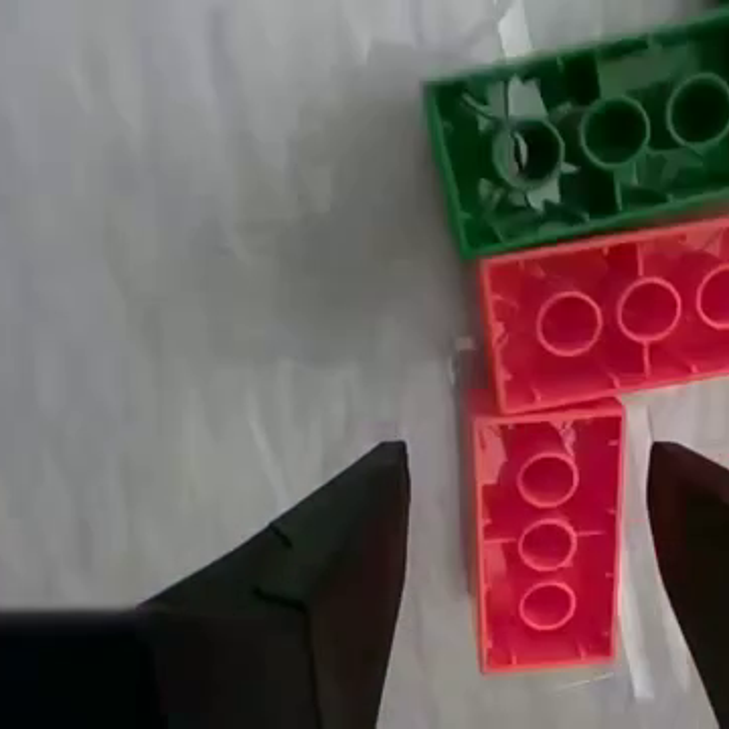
Input: If the goal is to widen the gap to the red block located at column 655, row 306, should the gripper travel up or down in the image?
Output: down
Input: Considering only the image, should the red block located at column 655, row 306 be slid left or right to align with the gripper?
Output: left
